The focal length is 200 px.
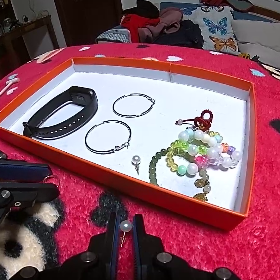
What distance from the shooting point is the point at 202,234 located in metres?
0.125

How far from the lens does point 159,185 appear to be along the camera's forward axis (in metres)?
0.155

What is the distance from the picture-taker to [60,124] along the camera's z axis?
19.5cm

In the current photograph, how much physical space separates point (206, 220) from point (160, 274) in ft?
0.222

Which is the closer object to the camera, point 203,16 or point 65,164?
point 65,164

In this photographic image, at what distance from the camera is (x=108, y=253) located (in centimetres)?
7.7

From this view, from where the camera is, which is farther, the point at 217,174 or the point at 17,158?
the point at 17,158

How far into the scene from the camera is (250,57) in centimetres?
122.6

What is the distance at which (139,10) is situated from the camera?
4.195 feet

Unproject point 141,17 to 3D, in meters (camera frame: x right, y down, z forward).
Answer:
(0.028, -0.936, 1.261)

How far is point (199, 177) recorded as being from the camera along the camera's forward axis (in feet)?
0.518

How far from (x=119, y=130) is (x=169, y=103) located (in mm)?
74

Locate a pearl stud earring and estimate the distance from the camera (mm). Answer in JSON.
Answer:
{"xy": [125, 227], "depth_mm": 121}

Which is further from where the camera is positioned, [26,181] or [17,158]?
[17,158]

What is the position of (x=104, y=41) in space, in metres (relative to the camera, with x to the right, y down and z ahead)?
(-0.227, -0.689, 1.202)

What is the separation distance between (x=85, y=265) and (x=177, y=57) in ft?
1.237

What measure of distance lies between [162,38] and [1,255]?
1.507 meters

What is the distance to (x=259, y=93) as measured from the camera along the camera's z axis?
0.255 meters
